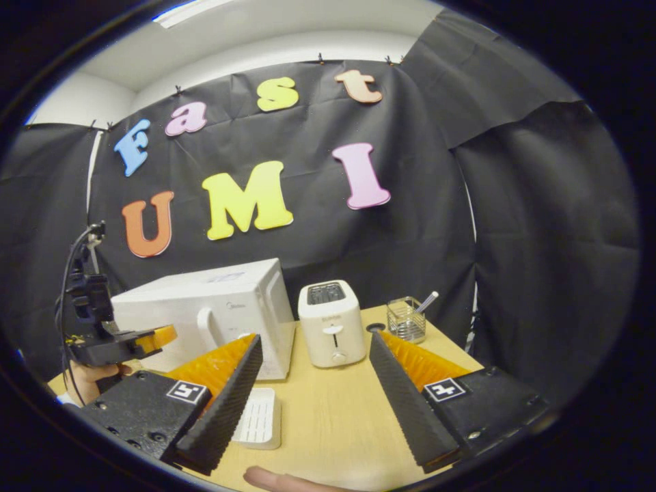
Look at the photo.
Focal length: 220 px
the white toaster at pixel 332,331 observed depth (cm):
39.7
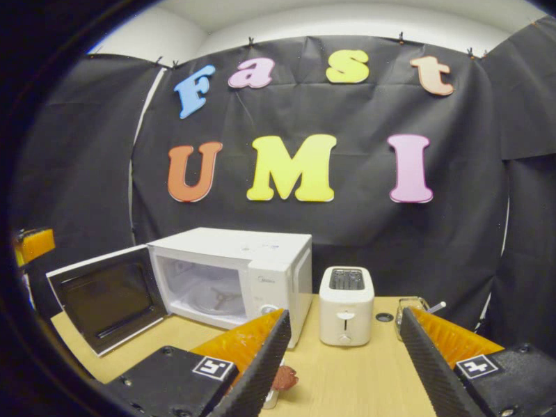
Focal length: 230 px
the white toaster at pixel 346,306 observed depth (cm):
41.7
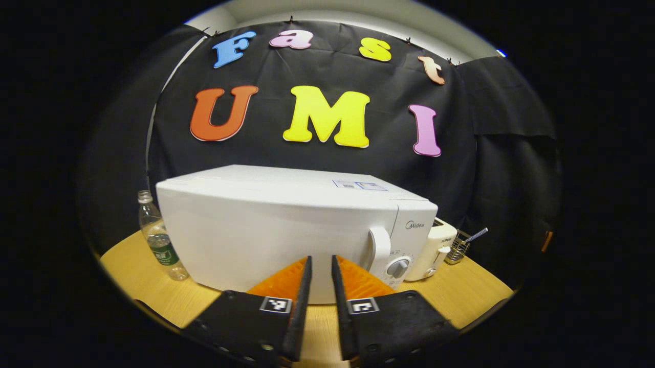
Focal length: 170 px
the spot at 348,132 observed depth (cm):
58.7
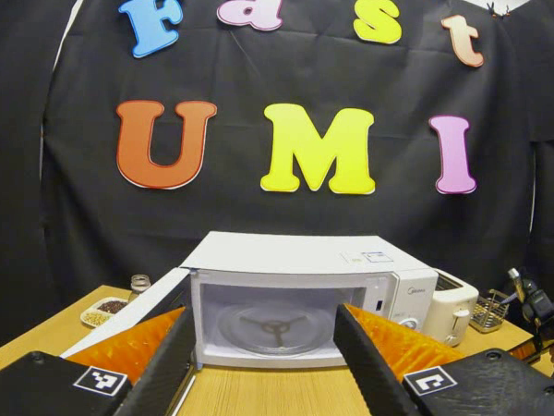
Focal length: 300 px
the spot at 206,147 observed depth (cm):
77.9
